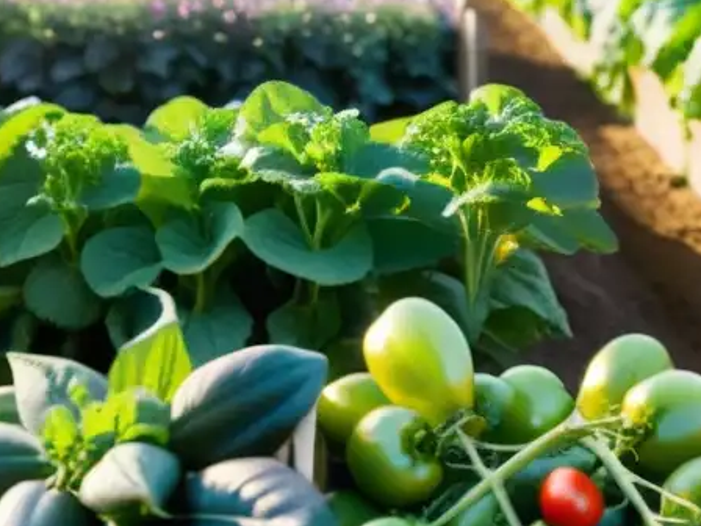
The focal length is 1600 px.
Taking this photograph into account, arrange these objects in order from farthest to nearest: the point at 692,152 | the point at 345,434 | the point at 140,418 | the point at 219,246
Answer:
the point at 692,152
the point at 219,246
the point at 345,434
the point at 140,418

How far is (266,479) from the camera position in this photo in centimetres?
204

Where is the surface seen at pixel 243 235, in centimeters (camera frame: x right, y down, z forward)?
(-21, -5, 316)

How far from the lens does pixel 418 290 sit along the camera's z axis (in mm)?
3512

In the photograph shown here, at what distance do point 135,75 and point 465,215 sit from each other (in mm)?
3609

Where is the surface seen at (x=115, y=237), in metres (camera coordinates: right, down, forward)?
(-0.48, -0.05, 3.31)

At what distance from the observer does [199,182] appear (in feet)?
10.8

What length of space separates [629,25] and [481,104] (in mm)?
3754

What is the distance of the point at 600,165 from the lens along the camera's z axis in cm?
697

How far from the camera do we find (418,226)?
132 inches

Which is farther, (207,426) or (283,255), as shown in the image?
(283,255)

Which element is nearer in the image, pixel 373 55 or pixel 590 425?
pixel 590 425

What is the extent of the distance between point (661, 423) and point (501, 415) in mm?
256

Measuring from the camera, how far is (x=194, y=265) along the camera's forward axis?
10.3 feet

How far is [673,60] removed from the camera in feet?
20.1

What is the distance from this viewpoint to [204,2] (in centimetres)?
677

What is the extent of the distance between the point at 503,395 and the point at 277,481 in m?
0.56

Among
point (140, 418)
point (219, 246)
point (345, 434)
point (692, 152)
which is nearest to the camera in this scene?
point (140, 418)

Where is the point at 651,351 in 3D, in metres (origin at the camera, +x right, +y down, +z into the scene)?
(0.48, 0.14, 2.54)

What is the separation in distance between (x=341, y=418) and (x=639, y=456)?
1.52ft

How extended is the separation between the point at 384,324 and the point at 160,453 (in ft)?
1.83

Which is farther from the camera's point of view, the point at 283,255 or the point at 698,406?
the point at 283,255

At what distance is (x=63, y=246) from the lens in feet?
11.4
